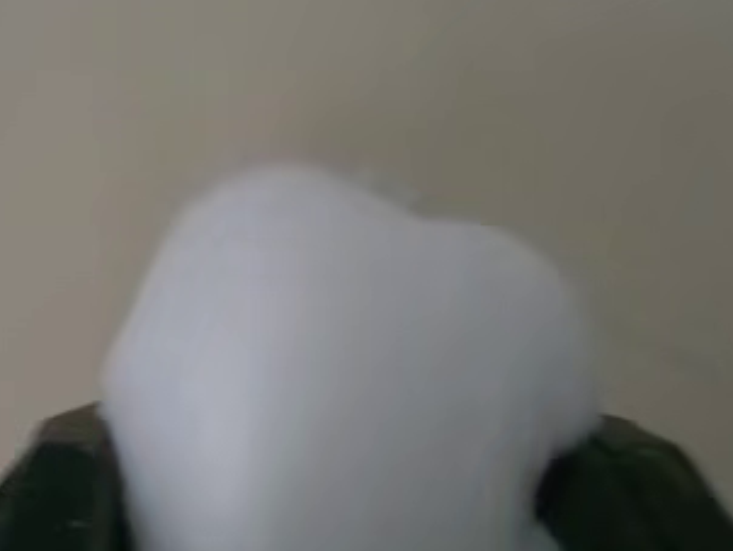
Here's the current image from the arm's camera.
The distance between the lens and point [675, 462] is 3.2 in.
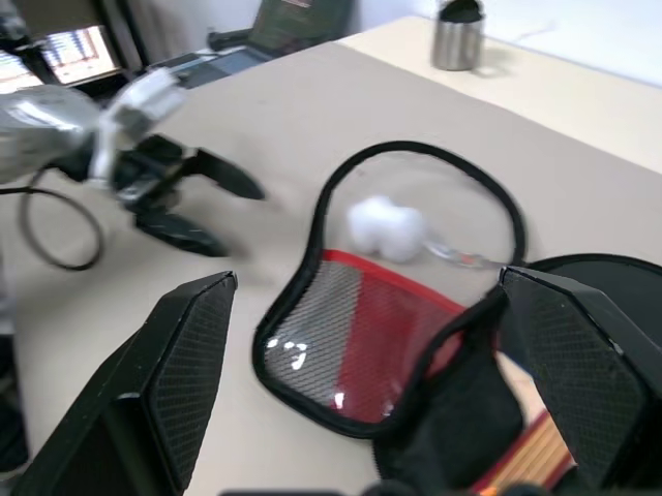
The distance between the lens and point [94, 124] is 12.2 in.
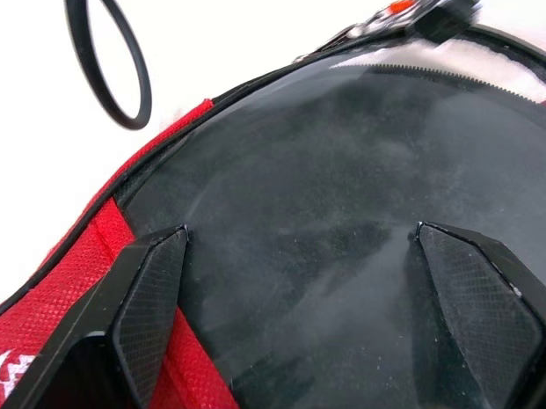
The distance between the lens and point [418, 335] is 3.5 in.
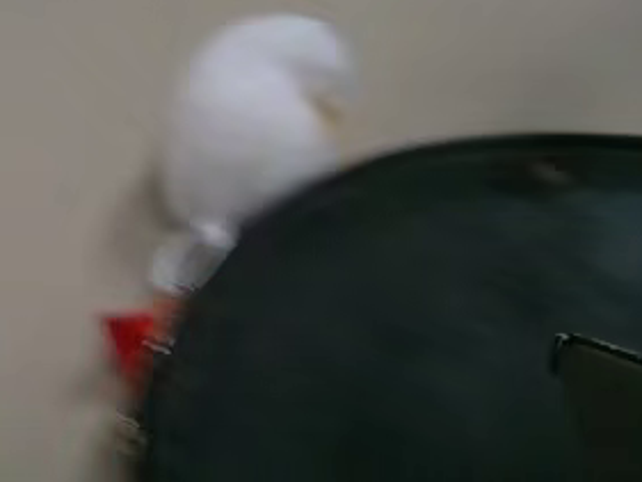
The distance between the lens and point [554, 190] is 8.8 in.
